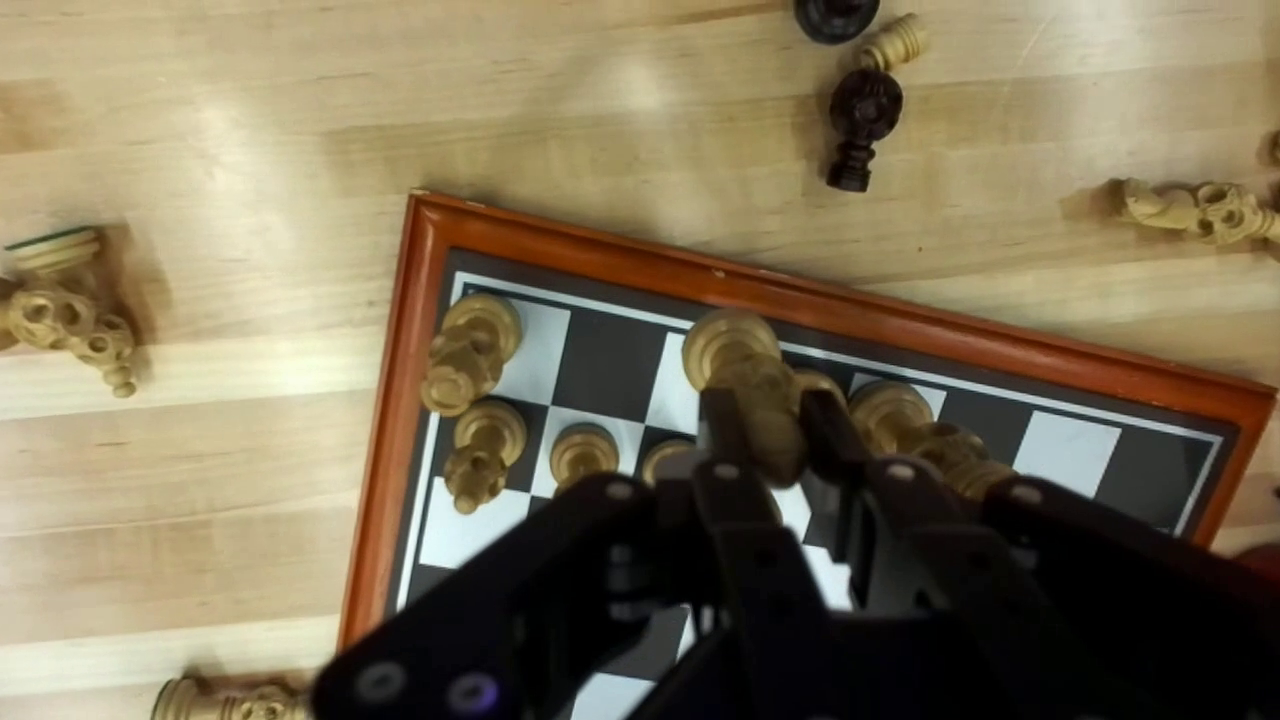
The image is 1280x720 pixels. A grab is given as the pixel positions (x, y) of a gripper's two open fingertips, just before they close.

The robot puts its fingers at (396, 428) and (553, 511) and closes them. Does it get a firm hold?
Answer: Yes

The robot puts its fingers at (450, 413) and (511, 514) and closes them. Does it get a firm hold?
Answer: Yes

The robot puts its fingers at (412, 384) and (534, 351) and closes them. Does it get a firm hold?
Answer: Yes

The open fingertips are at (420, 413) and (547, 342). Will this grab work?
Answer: Yes

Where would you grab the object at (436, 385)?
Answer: [[455, 439], [483, 274]]

